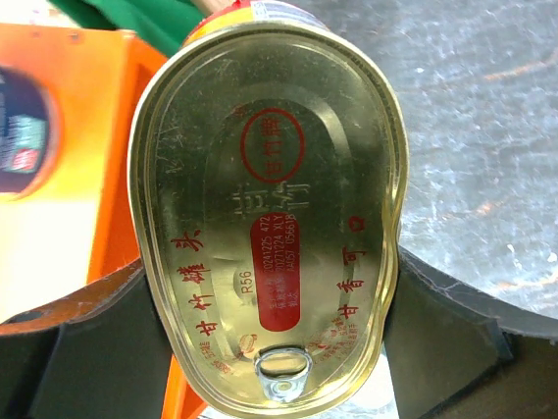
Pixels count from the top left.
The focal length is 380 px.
Distance from camera to the surface at (317,300) minus distance to the surface at (56,371): what is it? Round it.
4 cm

How far apart, point to point, are the surface at (56,371) and the surface at (338,292)?
Options: 7 cm | 10 cm | 5 cm | 15 cm
7 cm

Say the depth of the surface at (338,292).
Options: 21 cm | 11 cm | 6 cm | 39 cm
11 cm

